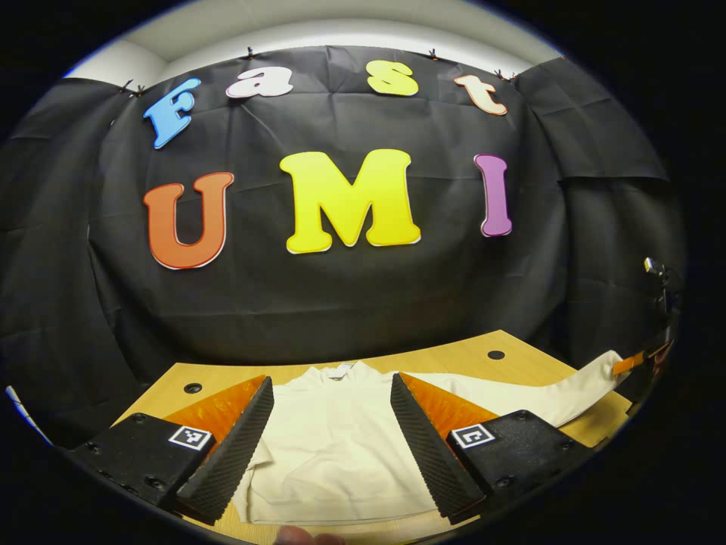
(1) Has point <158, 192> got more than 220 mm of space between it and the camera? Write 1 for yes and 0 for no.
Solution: 1
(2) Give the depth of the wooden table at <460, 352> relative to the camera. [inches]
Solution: ~25.3 in
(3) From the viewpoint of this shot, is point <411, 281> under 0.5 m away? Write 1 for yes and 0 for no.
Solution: 0
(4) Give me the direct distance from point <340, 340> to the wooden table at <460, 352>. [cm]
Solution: ~35.8 cm
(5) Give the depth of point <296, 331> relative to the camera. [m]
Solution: ~0.635 m
